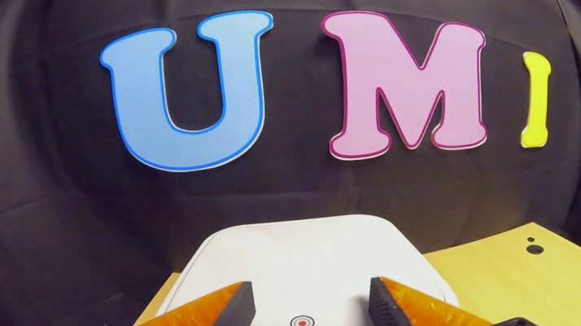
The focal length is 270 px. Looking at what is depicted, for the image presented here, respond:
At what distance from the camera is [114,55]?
371mm

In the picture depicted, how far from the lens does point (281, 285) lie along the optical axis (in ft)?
0.58

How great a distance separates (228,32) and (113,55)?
0.23 m

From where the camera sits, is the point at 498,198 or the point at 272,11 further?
the point at 498,198

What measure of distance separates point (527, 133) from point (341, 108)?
0.52m

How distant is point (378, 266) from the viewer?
0.615ft

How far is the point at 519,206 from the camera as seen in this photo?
1.786ft

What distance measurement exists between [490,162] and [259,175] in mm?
527

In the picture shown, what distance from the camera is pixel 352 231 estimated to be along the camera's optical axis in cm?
26.1

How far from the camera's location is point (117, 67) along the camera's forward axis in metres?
0.38

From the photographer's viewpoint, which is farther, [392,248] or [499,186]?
[499,186]

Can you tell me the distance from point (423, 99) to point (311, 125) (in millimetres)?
221

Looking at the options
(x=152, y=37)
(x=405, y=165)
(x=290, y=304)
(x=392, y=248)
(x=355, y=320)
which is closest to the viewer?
(x=355, y=320)

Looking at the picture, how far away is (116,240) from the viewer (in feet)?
1.69

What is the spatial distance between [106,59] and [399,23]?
0.56m

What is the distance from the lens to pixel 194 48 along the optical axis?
0.39 metres

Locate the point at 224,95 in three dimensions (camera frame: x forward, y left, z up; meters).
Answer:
(0.416, 0.112, 0.128)

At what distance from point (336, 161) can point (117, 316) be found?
33.25 inches

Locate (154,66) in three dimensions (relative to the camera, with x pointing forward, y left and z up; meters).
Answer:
(0.387, 0.243, 0.194)

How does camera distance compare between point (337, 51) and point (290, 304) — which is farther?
point (337, 51)

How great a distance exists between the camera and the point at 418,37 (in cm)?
39.6

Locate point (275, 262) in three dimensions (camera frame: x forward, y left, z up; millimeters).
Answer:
(214, 15, -98)

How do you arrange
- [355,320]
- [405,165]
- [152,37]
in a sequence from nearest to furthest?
[355,320]
[152,37]
[405,165]
